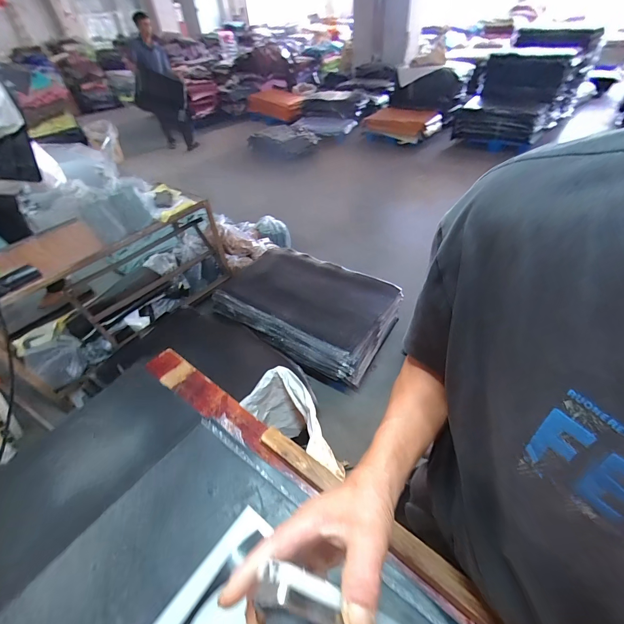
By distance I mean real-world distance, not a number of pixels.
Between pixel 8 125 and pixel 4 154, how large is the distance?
11.0 centimetres

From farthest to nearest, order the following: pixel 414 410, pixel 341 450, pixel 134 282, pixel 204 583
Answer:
pixel 134 282 > pixel 341 450 > pixel 204 583 > pixel 414 410

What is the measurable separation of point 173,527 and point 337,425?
1040 millimetres

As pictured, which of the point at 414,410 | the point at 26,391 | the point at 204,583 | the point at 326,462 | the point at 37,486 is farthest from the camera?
the point at 26,391

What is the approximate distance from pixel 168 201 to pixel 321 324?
1.27 m

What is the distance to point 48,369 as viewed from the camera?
5.729 ft

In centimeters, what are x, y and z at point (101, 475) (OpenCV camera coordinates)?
(-39.1, 30.3, 58.7)

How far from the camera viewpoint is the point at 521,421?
22.7cm

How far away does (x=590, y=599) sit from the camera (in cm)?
23.0

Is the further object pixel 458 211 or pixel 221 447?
pixel 221 447

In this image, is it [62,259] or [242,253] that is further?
[242,253]

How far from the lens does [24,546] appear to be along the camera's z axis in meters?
0.50

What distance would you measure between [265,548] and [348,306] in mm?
1419

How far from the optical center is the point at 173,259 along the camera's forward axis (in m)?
2.07

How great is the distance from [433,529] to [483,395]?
0.31 meters

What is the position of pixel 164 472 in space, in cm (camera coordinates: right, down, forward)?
(-25.8, 28.1, 55.2)

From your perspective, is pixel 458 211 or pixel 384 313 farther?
pixel 384 313

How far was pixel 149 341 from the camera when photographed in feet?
6.16

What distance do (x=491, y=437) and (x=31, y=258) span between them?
217.0 centimetres

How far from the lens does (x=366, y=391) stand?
5.315 feet

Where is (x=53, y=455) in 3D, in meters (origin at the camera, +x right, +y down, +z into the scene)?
(-0.485, 0.270, 0.594)

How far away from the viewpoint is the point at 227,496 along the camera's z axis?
521mm

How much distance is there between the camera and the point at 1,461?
1.46 meters
